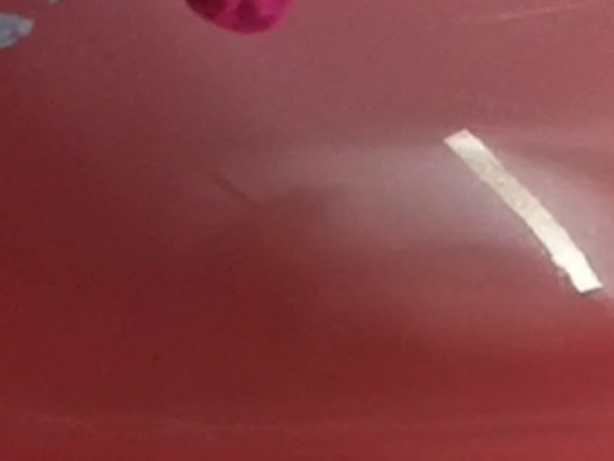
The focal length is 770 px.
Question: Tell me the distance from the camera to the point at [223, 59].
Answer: 8.4 centimetres or so.

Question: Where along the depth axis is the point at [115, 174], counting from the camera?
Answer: Roughly 8.8 centimetres from the viewpoint.

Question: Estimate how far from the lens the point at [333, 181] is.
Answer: Somewhere near 8.9 centimetres.

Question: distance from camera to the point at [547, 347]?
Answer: Roughly 9.4 centimetres.

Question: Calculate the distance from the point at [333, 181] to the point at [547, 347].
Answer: It's about 3.5 centimetres.

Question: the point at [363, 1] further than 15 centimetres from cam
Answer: no

